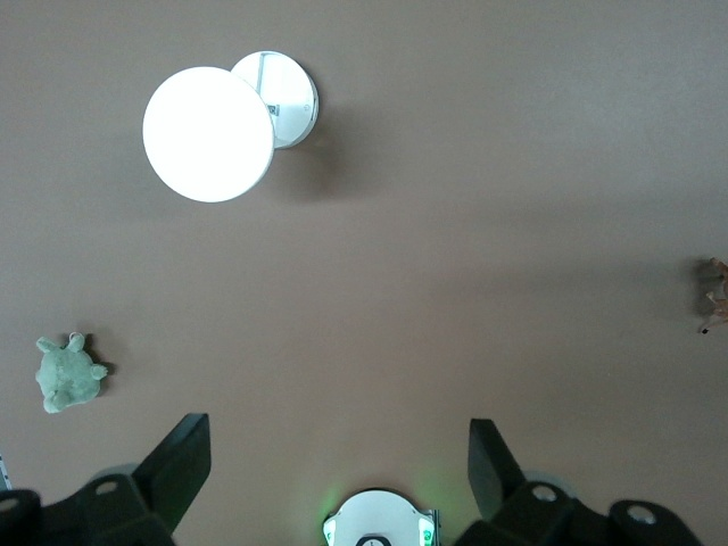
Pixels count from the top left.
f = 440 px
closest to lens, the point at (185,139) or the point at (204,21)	The point at (185,139).
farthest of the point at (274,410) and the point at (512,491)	The point at (274,410).
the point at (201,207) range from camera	0.635 m.
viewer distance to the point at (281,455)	0.735 m.
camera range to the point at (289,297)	0.663 m.
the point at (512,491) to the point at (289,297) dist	0.573 m.
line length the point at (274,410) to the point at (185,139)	0.466 m.
